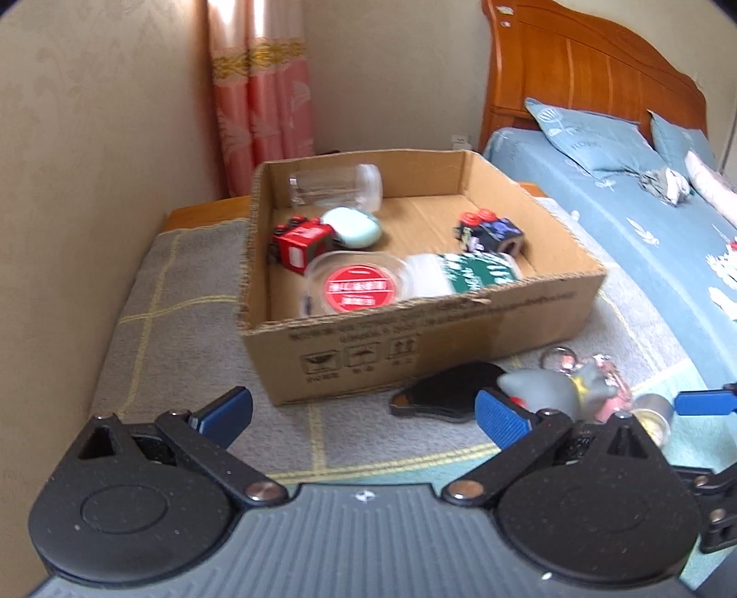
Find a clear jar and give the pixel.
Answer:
[336, 186]

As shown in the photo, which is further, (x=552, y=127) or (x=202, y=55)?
(x=552, y=127)

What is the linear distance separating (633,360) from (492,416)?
9.17 inches

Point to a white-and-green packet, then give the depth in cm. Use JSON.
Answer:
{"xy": [465, 274], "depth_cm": 23.0}

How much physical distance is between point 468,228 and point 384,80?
116.2cm

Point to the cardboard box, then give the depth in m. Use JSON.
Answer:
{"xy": [429, 336], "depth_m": 0.200}

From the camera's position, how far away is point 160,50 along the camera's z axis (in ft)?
1.06

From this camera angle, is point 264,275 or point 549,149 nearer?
point 264,275

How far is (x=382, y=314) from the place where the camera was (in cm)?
17.5

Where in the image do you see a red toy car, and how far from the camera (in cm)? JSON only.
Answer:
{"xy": [302, 242], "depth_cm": 26.7}

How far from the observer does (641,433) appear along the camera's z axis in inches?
2.73

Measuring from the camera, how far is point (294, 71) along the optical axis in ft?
2.63

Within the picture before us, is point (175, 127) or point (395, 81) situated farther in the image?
point (395, 81)

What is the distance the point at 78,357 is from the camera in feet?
0.68

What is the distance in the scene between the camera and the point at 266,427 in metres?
0.21

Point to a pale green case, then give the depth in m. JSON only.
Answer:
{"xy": [353, 228], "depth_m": 0.308}

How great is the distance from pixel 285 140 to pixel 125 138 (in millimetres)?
461

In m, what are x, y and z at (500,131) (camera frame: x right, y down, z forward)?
(0.512, -0.671, 1.102)

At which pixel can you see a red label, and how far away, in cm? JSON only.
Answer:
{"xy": [357, 285], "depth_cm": 22.2}

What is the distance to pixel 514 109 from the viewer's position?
1.08 metres

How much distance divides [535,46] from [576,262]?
1.30 meters

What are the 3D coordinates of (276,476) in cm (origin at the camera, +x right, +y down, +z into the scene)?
(-5.4, 10.3, 18.7)

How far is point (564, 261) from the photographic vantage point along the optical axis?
10.04 inches
